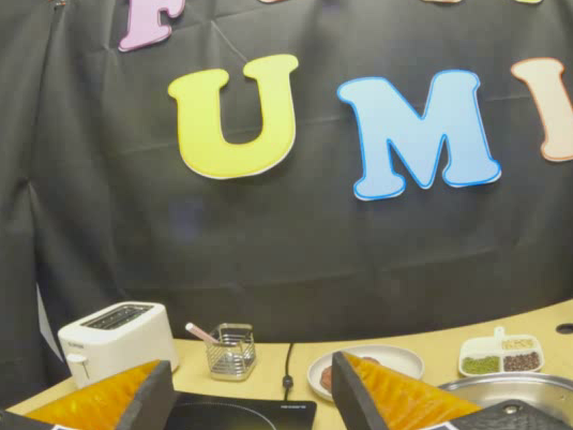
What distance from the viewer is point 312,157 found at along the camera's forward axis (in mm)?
806

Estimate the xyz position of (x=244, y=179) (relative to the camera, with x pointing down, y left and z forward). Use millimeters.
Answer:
(-98, 101, 825)

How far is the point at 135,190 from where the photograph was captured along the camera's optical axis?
863 mm

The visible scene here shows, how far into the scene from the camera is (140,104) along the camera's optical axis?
867 millimetres

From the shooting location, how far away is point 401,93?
30.72 inches

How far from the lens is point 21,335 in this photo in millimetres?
733

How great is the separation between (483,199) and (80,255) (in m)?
1.126

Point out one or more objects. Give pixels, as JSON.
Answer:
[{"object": "pot", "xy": [522, 393]}]

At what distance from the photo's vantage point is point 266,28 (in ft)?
2.724

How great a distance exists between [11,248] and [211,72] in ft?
2.755

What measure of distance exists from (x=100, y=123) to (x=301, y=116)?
603mm

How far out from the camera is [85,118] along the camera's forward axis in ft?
2.927

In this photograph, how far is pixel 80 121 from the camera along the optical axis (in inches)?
35.11

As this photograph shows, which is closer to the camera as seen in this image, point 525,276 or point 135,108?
point 525,276

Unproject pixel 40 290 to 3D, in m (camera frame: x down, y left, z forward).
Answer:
(0.302, 0.804, 0.896)

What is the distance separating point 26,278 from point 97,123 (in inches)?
23.24
